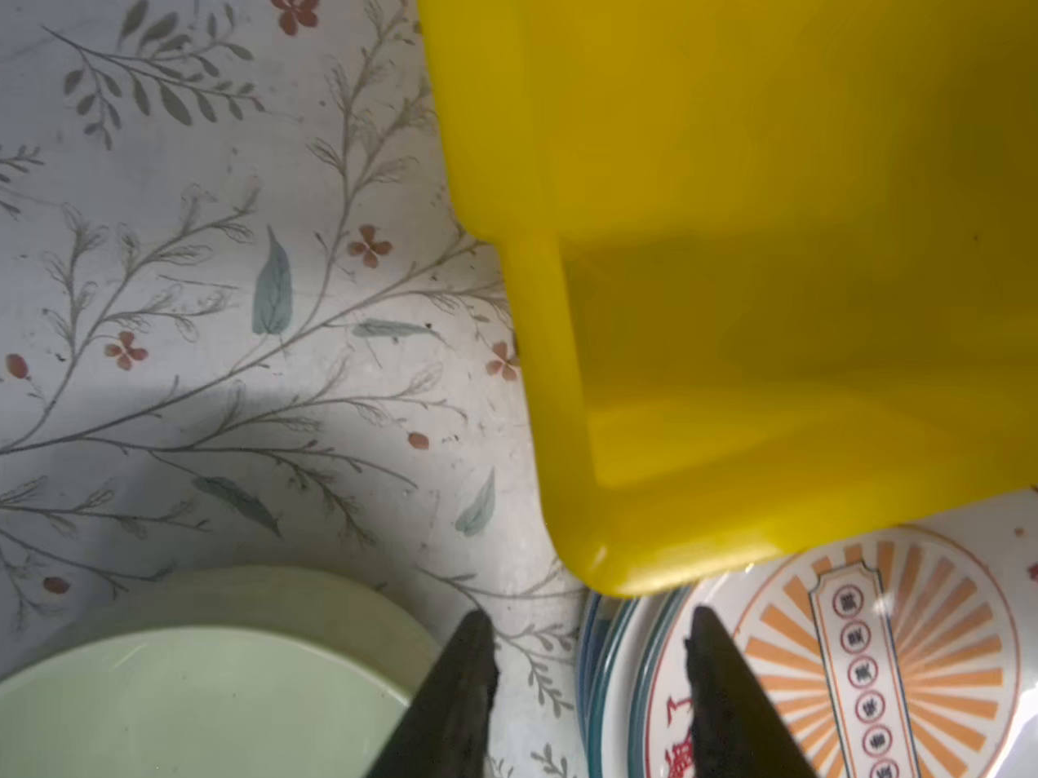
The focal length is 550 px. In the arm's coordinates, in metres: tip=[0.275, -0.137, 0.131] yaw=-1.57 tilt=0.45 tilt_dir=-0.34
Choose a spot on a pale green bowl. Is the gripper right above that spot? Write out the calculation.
Pale green bowl: at (223, 698)
Going straight down, the gripper lands at: (562, 576)
Error right in the image ≈ -0.112 m
Error up in the image ≈ -0.081 m
Image right, in the arm's axes = (cos(yaw), sin(yaw)) = (cos(-1.57), sin(-1.57)) = (0.001, -1.000)
Image up, in the arm's axes = (-sin(yaw), cos(yaw)) = (1.000, 0.001)
Move = error right × image right + error up × image up = -0.112 × (0.001, -1.000) + (-0.081) × (1.000, 0.001) = (-0.081, 0.112) m
Target = tip + move = (0.275, -0.137) + (-0.081, 0.112) = (0.194, -0.025) m
Distance to move = √((-0.081)² + 0.112²) = 0.138 m
Lined up (within 0.02 m)? 0.138 ≥ 0.02, so no
